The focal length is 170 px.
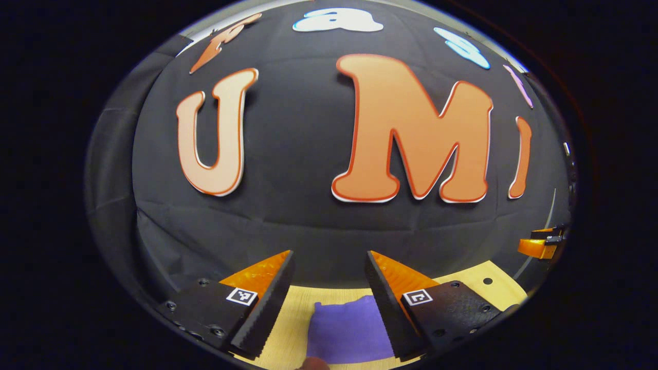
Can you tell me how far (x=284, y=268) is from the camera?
105 millimetres

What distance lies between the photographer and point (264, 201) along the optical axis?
340 millimetres

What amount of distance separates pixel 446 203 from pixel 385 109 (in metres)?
0.269

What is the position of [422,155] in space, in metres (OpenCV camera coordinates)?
(0.177, -0.073, 0.269)

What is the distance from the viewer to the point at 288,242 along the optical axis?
375 millimetres

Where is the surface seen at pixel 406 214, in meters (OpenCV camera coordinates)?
(0.171, 0.061, 0.330)

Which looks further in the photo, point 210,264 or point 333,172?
point 210,264

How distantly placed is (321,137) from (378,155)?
11.1 cm

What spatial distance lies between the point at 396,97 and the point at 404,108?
29 mm

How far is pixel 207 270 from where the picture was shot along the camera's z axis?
45.1 cm

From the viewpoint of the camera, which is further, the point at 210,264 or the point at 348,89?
the point at 210,264

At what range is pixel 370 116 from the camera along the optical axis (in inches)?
10.19

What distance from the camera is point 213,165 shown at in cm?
32.6

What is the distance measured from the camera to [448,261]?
396mm

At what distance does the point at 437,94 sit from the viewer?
0.699ft

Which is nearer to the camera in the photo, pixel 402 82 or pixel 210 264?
pixel 402 82

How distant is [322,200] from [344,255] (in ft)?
0.589

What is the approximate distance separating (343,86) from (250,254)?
1.718 feet

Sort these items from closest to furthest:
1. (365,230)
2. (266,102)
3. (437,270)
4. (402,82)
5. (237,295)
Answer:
1. (237,295)
2. (402,82)
3. (266,102)
4. (365,230)
5. (437,270)

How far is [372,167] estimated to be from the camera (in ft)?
0.950

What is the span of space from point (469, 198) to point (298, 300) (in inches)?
23.48

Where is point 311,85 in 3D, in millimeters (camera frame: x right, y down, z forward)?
(-34, -231, 258)

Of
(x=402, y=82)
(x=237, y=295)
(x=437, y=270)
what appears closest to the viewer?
(x=237, y=295)
